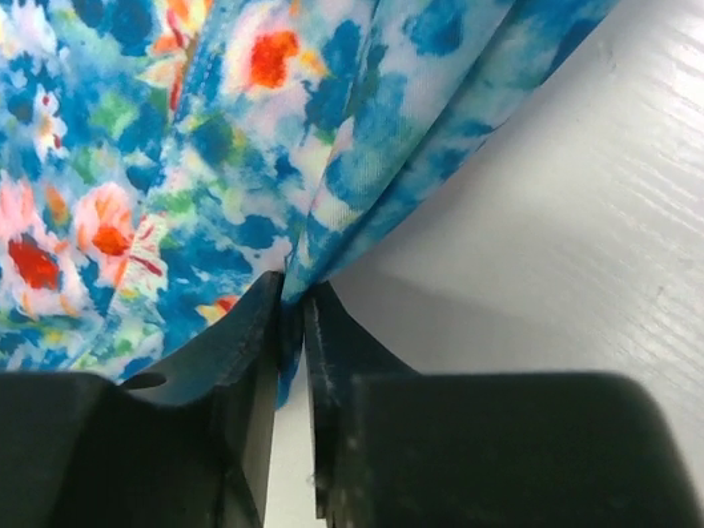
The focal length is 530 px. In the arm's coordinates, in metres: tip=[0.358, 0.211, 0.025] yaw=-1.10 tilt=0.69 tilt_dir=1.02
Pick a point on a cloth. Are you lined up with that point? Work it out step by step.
Cloth: at (160, 97)
Going straight down, the gripper lands at: (294, 281)
Error right in the image ≈ -0.037 m
Error up in the image ≈ 0.051 m
Image right, in the arm's axes = (cos(yaw), sin(yaw)) = (cos(-1.10), sin(-1.10)) = (0.454, -0.891)
Image up, in the arm's axes = (-sin(yaw), cos(yaw)) = (0.891, 0.454)
Move = error right × image right + error up × image up = -0.037 × (0.454, -0.891) + 0.051 × (0.891, 0.454) = (0.029, 0.056) m
Goal = tip + move = (0.358, 0.211) + (0.029, 0.056) = (0.387, 0.267) m
Length of the move = √(0.029² + 0.056²) = 0.063 m
Lined up (within 0.02 m)? 0.063 ≥ 0.02, so no
